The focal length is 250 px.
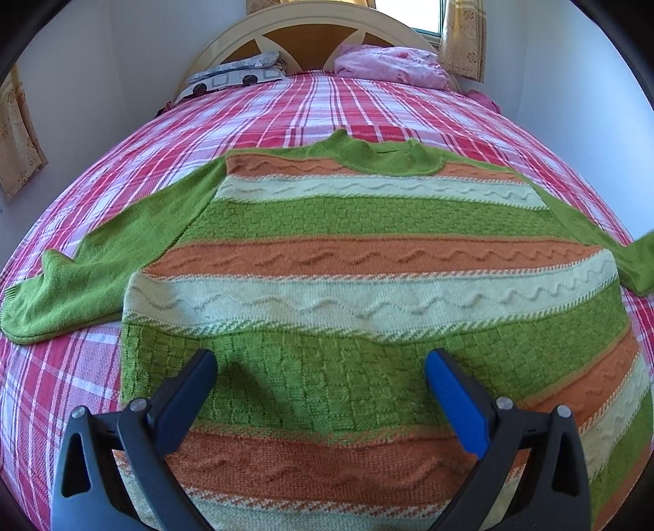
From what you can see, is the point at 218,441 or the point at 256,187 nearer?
the point at 218,441

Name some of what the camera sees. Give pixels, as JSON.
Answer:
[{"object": "headboard", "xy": [310, 20]}]

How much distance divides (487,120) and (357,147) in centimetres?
58.5

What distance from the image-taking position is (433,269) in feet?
0.467

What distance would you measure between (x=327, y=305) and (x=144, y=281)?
113 mm

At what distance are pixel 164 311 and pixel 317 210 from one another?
0.128m

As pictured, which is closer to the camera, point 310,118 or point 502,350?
point 502,350

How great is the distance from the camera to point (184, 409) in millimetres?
71

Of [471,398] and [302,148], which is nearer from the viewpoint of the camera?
[471,398]

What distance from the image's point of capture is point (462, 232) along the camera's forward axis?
165 millimetres

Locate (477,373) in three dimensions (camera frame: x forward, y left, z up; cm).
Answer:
(9.7, -7.7, -4.6)

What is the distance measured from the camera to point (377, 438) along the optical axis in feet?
0.259

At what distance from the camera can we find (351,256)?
0.152m

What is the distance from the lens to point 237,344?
0.113 metres

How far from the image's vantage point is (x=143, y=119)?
122.7 cm

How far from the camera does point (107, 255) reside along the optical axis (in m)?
0.166

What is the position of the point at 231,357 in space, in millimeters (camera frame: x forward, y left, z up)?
(110, 42, -37)

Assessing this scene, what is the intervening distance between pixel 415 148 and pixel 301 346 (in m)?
0.270
